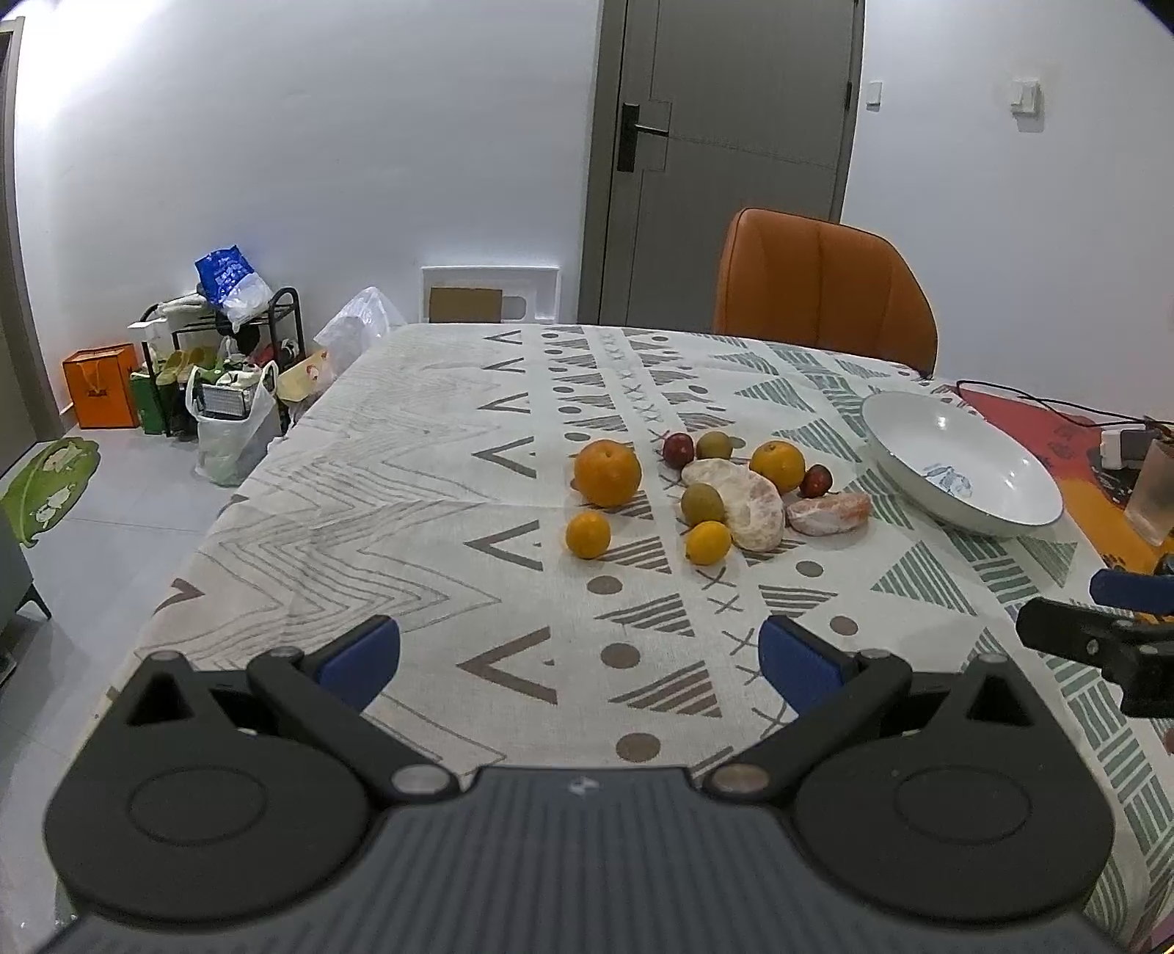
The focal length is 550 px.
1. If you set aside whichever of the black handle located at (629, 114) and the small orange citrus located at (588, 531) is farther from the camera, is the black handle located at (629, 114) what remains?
no
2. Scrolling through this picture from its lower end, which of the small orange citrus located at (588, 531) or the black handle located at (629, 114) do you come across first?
the small orange citrus
